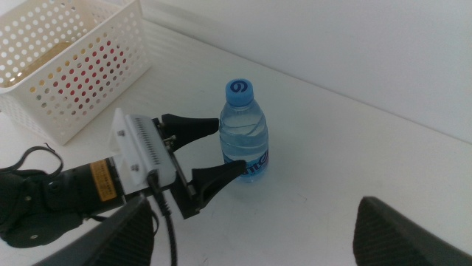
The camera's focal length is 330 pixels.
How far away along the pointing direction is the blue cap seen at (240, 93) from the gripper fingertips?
25.6 centimeters.
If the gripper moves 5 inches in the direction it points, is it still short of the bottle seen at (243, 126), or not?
Yes.
